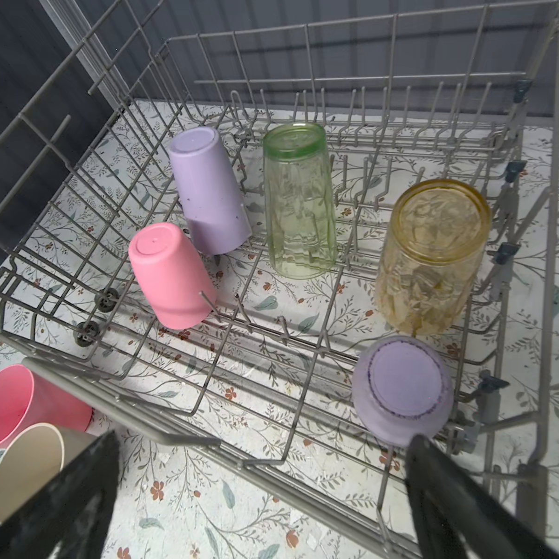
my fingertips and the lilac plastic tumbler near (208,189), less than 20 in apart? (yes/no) yes
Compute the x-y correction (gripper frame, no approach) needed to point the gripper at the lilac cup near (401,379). 3.3 in right, 2.2 in down
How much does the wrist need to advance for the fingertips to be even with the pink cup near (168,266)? 8.7 in
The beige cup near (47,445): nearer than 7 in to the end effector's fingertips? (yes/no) no
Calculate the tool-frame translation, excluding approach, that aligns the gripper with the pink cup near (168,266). 3.9 in left, 1.8 in down
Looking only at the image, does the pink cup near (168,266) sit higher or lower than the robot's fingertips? higher
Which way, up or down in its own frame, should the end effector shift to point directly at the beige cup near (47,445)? down
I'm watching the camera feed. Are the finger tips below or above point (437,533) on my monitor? above
